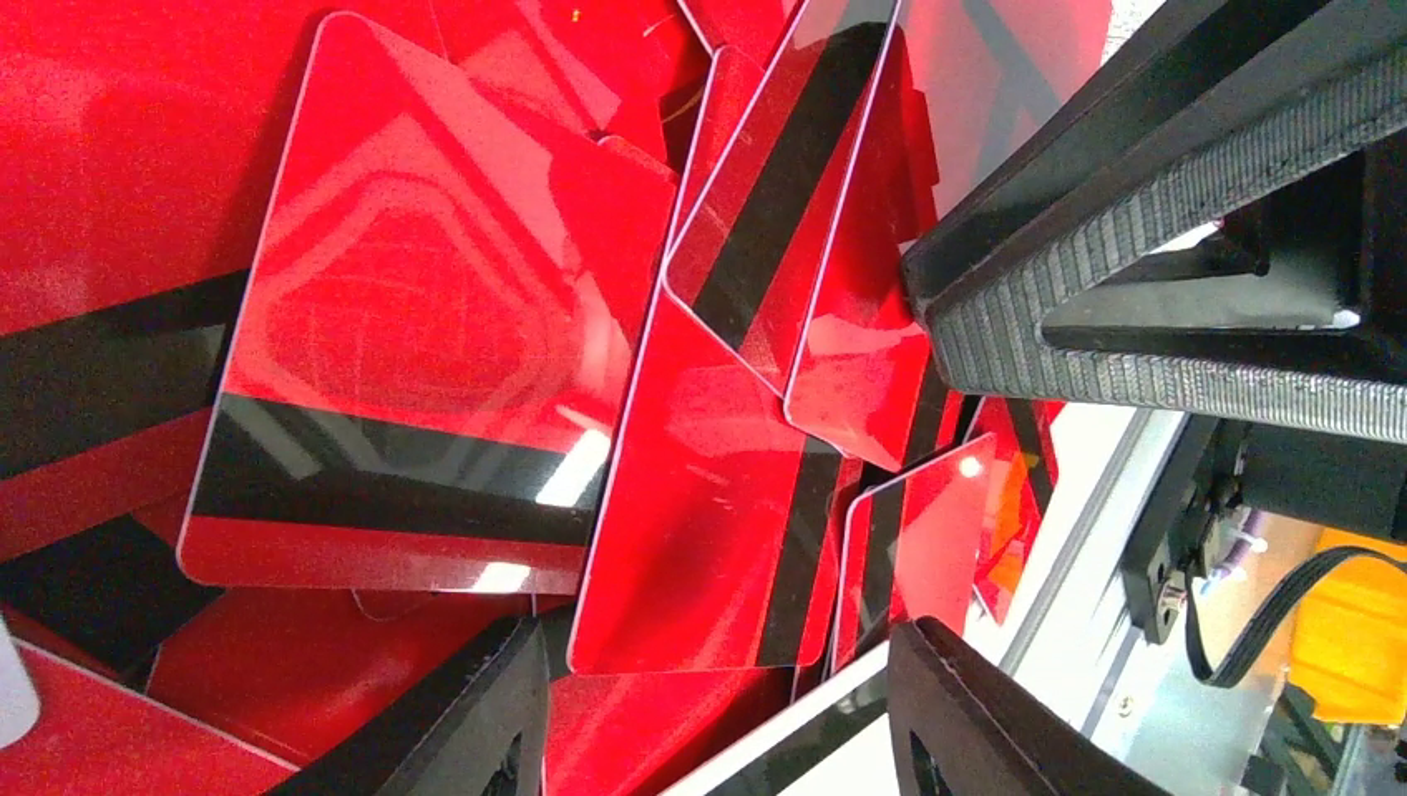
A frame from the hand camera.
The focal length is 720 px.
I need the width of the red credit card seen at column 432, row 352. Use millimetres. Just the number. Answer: 42
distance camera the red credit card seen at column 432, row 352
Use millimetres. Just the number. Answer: 75
